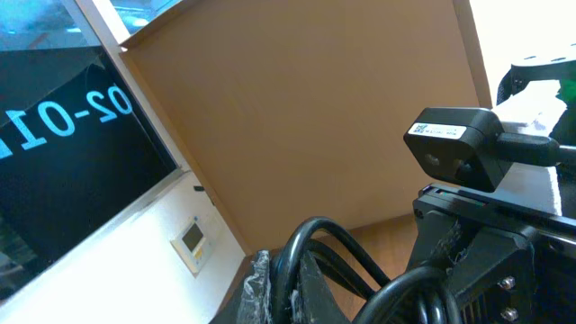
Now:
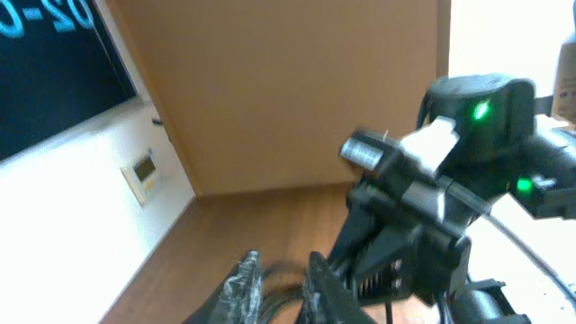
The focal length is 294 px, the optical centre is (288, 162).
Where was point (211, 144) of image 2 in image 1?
[253, 201]
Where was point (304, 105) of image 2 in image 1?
[339, 145]
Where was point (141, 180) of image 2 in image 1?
[191, 249]
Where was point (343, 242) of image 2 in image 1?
moved
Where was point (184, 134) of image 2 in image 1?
[225, 196]
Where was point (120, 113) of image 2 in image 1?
[164, 187]
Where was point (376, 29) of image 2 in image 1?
[397, 55]
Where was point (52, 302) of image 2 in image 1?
out of view
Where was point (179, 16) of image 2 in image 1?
[205, 87]
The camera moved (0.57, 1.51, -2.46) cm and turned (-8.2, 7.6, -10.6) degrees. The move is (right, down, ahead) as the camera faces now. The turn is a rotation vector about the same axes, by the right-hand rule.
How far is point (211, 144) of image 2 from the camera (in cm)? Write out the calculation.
Match in image 1: (253, 201)
Lens distortion: small
Without the rotation = (253, 201) rotated by (8.2, -7.6, 10.6) degrees = (210, 148)
Shift in y = 148 - 144 = 4 px, too small to triangulate
Depth ~ 97.9 cm
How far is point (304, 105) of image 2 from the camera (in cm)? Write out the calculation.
Match in image 1: (339, 145)
Lens distortion: small
Without the rotation = (339, 145) rotated by (8.2, -7.6, 10.6) degrees = (306, 109)
Shift in y = 109 - 105 = 4 px, too small to triangulate
Depth ~ 84.5 cm
